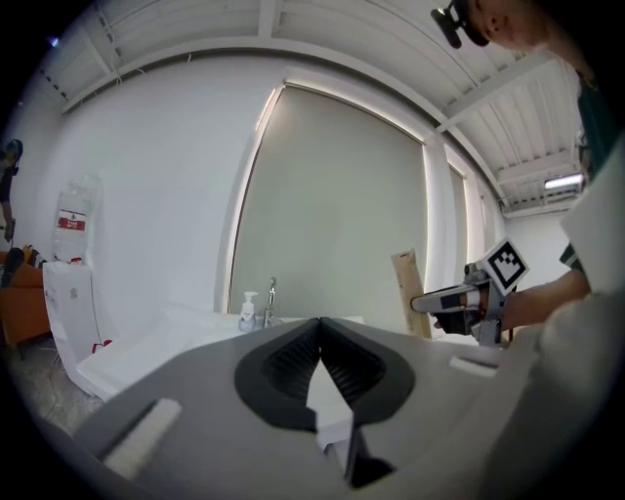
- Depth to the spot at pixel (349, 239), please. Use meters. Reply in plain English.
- From where the picture was taken, the spot at pixel (349, 239) is about 0.933 meters away.
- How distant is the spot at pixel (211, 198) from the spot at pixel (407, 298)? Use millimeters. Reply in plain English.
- Measured point to point, the spot at pixel (407, 298) and the spot at pixel (211, 198) are 795 millimeters apart.
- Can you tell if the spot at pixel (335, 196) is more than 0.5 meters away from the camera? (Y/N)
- Y
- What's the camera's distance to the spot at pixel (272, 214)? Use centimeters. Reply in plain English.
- The range from the camera to the spot at pixel (272, 214) is 81.4 centimeters.
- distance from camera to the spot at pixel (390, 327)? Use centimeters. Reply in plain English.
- The camera sees the spot at pixel (390, 327) at a depth of 100.7 centimeters.
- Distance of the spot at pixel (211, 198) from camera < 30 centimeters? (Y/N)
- N
